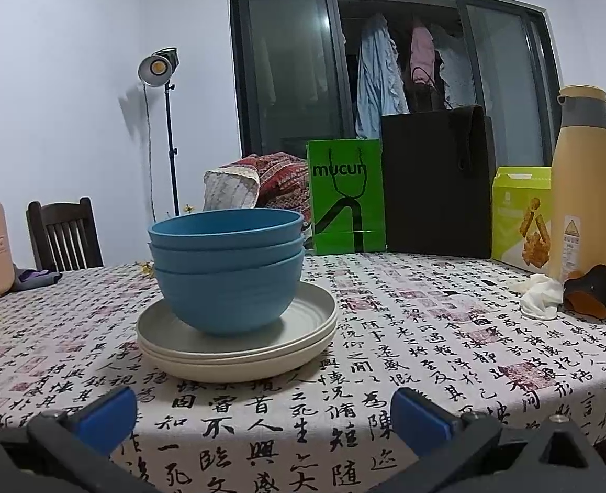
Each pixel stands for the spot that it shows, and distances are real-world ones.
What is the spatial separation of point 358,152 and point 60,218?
3.528 feet

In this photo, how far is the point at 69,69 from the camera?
137.6 cm

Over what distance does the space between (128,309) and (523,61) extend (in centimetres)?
308.7

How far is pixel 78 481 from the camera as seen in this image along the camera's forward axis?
0.175 feet

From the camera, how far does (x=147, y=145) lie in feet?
7.288

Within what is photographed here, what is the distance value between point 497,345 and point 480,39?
2.809 m

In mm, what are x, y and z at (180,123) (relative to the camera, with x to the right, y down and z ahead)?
(-713, -757, 2186)

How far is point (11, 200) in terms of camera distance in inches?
39.36

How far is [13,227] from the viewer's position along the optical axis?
3.267 ft

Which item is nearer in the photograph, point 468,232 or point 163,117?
point 468,232

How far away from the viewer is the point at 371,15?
9.044 feet

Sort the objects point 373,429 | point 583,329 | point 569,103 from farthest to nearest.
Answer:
1. point 569,103
2. point 583,329
3. point 373,429

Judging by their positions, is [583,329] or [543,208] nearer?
[583,329]

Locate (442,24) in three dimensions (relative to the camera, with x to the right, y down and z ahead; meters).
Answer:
(1.189, -1.878, 2.728)

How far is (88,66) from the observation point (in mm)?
1541

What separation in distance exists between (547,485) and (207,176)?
1.676m

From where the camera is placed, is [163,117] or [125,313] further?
[163,117]

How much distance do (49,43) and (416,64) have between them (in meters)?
2.535

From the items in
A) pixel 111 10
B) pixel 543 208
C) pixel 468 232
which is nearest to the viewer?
pixel 543 208

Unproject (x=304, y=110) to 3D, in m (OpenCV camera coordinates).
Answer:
(0.024, -0.870, 2.393)

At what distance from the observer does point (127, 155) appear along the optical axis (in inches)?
78.67

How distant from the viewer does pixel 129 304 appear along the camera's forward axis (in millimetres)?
584

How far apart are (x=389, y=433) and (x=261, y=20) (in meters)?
2.646
